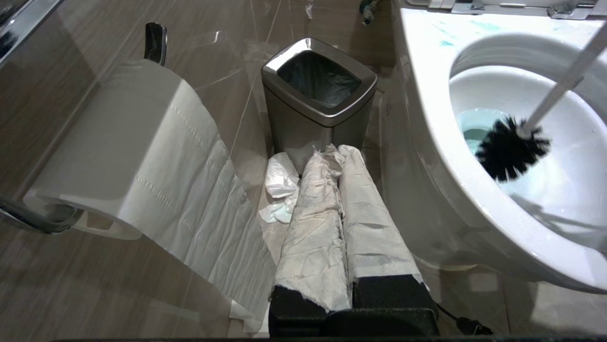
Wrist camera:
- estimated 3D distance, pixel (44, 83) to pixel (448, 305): 33.4 in
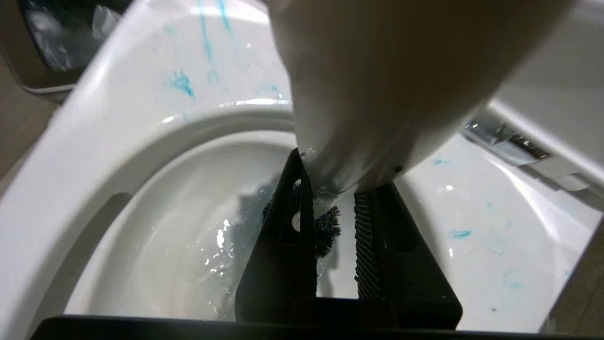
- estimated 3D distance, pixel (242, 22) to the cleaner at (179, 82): 2.6 in
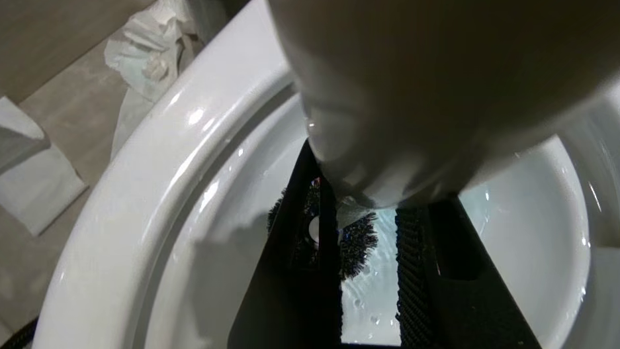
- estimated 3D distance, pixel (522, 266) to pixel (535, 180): 3.0 in
